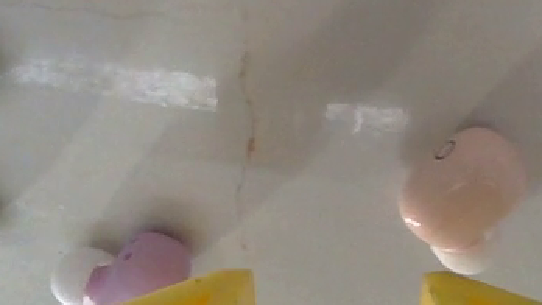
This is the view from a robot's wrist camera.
Which way should the wrist camera pan, left or right, to bring the pink earbud at 463,193 to the middle of the image? Answer: right
Does moving the pink earbud at 463,193 a short way to the right in the image take it farther from the purple earbud at 137,268? Answer: yes
If fog creeps into the image from the bottom edge, which of the pink earbud at 463,193 or the purple earbud at 137,268 is swallowed first? Answer: the purple earbud
Which way should the purple earbud at 137,268 slide to reach the farther side edge of the photo, left or right? Answer: right
